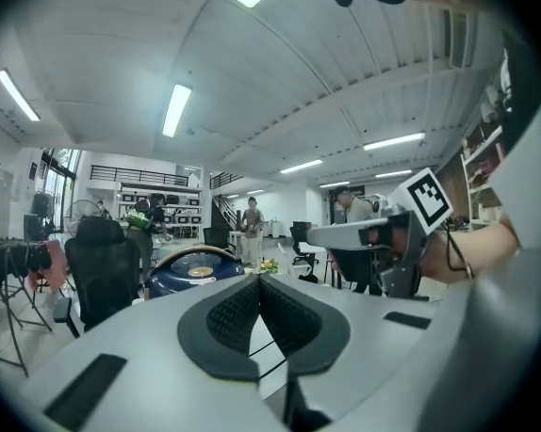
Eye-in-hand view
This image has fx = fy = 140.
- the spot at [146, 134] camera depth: 1.93 m.
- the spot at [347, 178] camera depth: 5.18 m.
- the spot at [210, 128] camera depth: 2.29 m.
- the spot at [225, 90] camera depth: 1.46 m.
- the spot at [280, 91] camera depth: 1.56 m.
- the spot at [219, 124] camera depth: 2.21 m.
